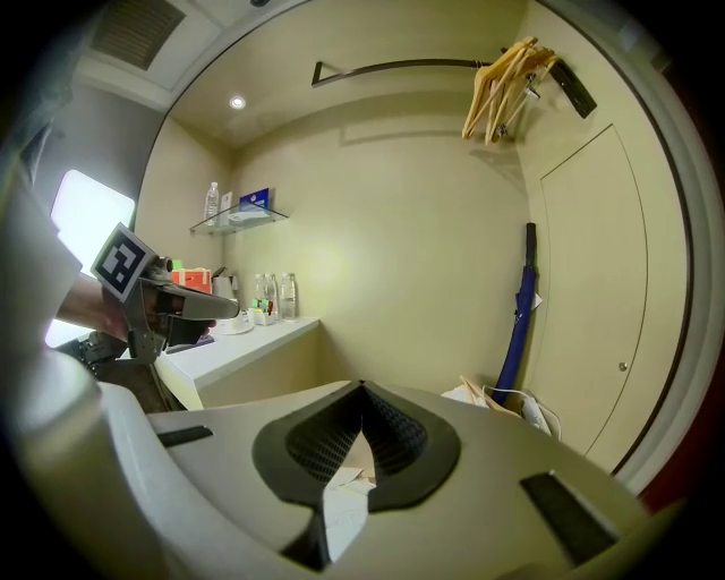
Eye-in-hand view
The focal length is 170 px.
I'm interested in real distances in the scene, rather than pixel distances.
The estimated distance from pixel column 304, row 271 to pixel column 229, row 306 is 23.2 inches.
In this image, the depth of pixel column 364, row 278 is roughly 27.7 inches.
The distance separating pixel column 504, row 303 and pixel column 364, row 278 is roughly 22.6 inches.
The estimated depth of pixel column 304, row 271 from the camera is 30.6 inches.
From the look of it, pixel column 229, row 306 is 8.1 inches from the camera.
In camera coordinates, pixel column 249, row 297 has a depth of 35.3 inches.
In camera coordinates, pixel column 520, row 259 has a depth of 20.9 inches.
